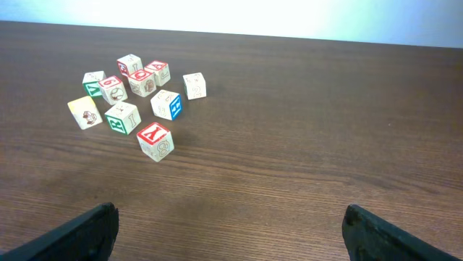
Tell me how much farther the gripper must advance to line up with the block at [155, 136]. Roughly 180 mm.
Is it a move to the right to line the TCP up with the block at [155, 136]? no
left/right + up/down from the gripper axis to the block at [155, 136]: 90 mm to the left / 53 mm down.
